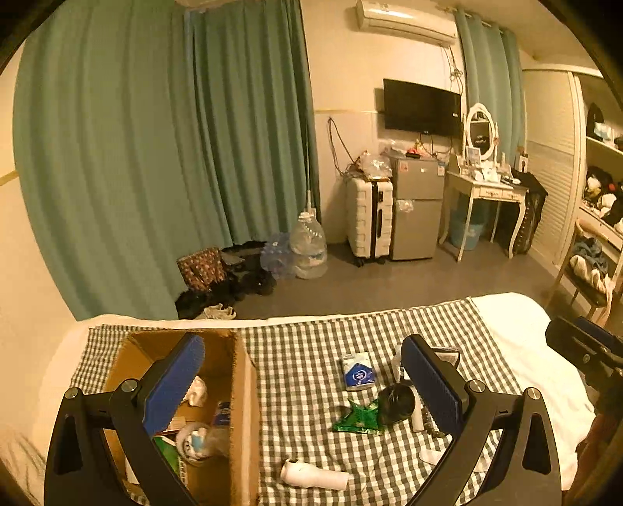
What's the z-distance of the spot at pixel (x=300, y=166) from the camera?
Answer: 1.77 metres.
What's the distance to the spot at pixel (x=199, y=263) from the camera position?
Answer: 1.57 metres.
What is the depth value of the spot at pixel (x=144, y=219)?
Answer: 1.03 metres.
